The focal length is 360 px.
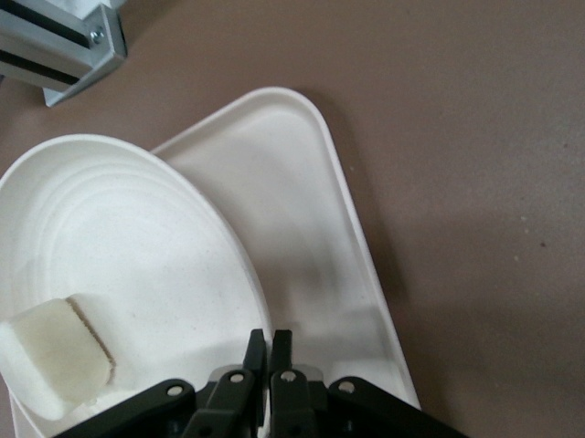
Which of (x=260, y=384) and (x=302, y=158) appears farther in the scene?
(x=302, y=158)

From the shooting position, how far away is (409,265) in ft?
0.516

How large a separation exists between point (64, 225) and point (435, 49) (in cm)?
21.6

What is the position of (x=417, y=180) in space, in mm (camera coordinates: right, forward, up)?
(54, 156, 18)

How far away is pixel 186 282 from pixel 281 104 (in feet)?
0.352

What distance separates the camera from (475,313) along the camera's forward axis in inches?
5.74

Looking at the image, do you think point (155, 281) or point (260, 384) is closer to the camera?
point (260, 384)

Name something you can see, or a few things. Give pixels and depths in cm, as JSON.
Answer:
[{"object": "plate", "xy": [138, 247], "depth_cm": 19.6}, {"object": "bun", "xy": [55, 357], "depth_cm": 19.9}]

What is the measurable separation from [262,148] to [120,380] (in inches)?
6.64

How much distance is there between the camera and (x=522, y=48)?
0.453 ft

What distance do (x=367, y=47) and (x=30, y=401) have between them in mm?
261

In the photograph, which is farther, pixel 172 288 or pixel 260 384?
pixel 172 288

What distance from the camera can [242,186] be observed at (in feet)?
0.652

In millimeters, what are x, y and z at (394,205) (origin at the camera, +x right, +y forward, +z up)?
(45, 160, 7)

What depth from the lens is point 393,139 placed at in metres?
0.160

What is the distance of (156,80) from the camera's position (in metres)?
0.226

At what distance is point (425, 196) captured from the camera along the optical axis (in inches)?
6.06

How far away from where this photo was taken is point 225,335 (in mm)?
184
